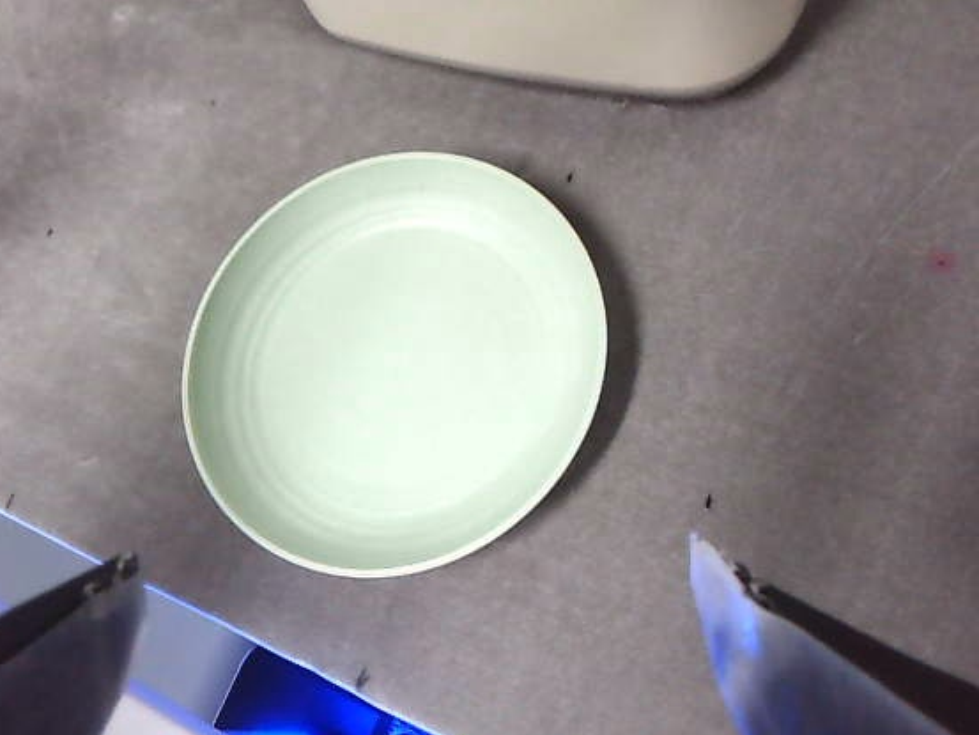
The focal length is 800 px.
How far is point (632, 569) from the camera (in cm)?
32.4
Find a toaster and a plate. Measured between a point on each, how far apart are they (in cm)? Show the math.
Toaster: pixel (555, 36), depth ≈ 34.5 cm
Plate: pixel (395, 362), depth ≈ 37.3 cm
Difference in the image plane ≈ 15.5 cm
Depth difference = 37.3 - 34.5 = 2.8 cm
Total distance = sqrt(difference in the image plane^2 + depth difference^2) = sqrt(15.5^2 + 2.8^2) = 15.8 cm
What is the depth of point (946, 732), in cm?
8.1
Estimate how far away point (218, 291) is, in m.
0.386
